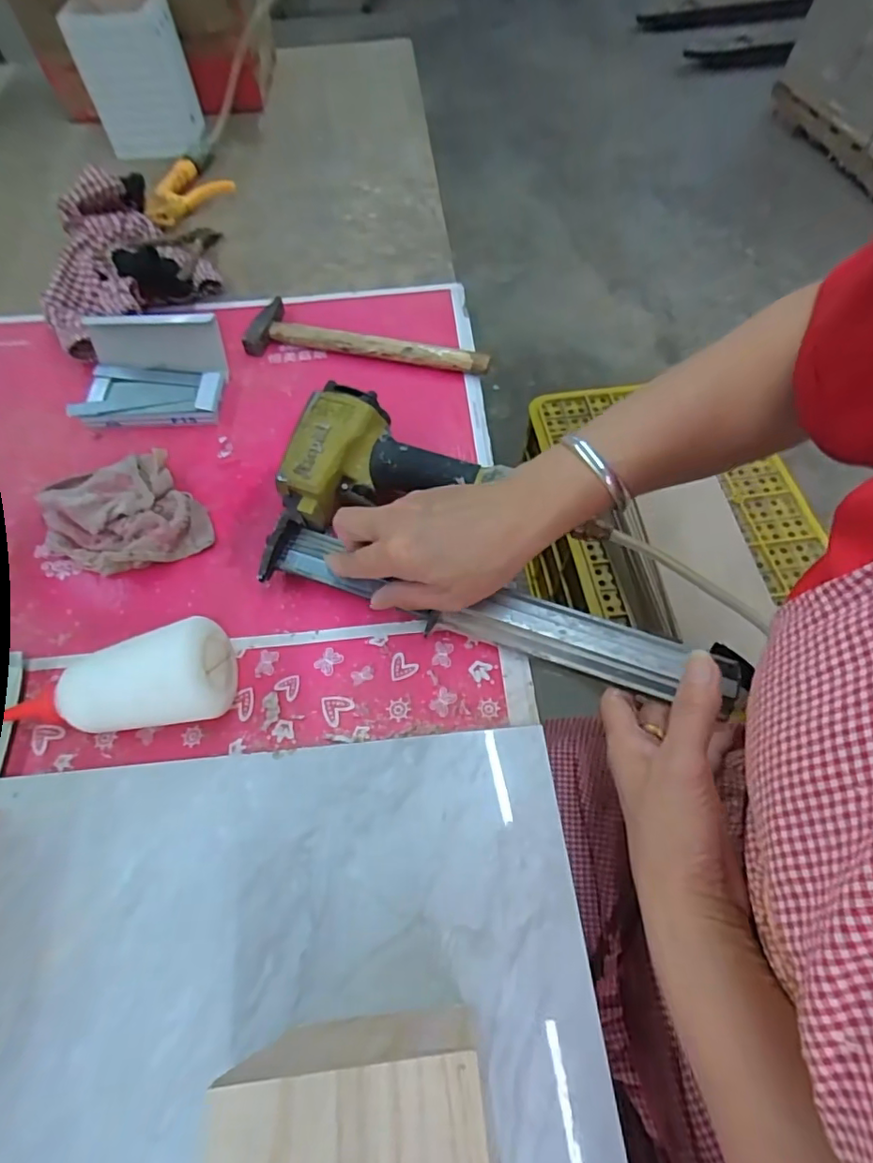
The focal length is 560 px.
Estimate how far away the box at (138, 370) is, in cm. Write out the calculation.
Endpoints: (68, 406), (220, 406)
Actual span ~ 14.2 cm
Apparent span = 220 - 68 = 152 px
Depth = focal length * actual span / apparent span = 560 * 14.2 / 152 = 52.3 cm
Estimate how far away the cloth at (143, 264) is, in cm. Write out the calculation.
Endpoints: (89, 167), (89, 360)
Actual span ~ 20.5 cm
Apparent span = 360 - 167 = 193 px
Depth = focal length * actual span / apparent span = 560 * 20.5 / 193 = 59.5 cm
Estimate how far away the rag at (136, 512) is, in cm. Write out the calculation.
Endpoints: (44, 547), (208, 511)
Actual span ~ 13.6 cm
Apparent span = sqrt((208 - 44)**2 + (547 - 511)**2) = 168 px
Depth = focal length * actual span / apparent span = 560 * 13.6 / 168 = 45.3 cm
